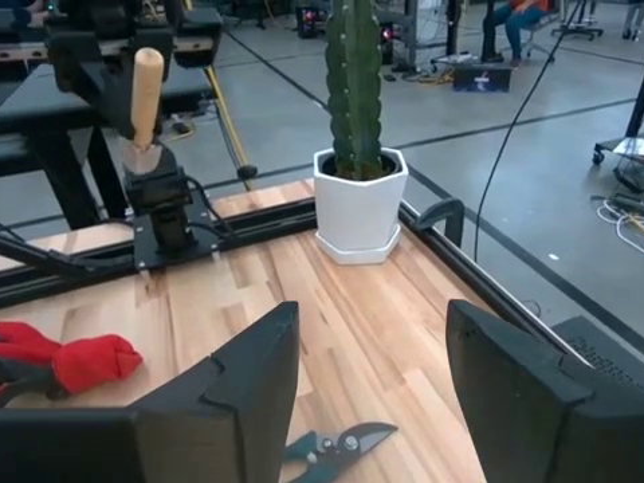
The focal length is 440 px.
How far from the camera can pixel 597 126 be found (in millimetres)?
3223

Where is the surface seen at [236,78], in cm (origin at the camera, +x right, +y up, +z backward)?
(-99.4, 190.9, -511.0)

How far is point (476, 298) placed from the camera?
56.8 centimetres

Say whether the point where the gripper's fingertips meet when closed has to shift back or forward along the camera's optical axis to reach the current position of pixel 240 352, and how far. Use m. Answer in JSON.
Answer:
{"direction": "back", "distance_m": 0.035}

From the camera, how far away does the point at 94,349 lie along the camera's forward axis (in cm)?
46.7

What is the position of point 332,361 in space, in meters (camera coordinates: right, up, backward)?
(0.012, -0.138, -0.498)

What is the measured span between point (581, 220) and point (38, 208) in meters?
3.176

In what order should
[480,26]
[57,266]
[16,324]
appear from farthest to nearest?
1. [480,26]
2. [57,266]
3. [16,324]

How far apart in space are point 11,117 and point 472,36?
4.988 m

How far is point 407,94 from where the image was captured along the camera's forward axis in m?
4.277

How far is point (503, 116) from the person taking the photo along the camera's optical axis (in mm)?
3587

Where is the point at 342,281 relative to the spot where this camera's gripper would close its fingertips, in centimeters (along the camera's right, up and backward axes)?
(1.6, -3.7, -50.8)

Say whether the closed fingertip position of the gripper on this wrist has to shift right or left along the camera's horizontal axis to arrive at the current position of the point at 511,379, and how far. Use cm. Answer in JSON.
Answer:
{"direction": "right", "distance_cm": 1.9}

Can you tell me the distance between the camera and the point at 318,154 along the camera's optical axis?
0.634m

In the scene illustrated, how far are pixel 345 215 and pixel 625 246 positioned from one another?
1996 mm

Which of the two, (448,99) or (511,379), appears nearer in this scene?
(511,379)

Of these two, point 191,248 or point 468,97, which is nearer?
point 191,248

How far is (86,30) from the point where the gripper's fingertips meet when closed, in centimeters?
33.4

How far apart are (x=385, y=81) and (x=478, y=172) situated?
2.334 metres

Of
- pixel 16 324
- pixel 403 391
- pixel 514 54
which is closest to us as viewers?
pixel 403 391

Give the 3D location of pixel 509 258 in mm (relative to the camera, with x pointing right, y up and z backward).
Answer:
(881, -80, -2008)

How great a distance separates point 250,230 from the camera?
0.721m

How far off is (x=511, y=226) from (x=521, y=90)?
2.533m

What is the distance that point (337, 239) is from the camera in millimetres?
634

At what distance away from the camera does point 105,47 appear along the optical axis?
34.2 cm

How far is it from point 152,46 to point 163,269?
0.400m

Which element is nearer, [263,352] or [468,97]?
[263,352]
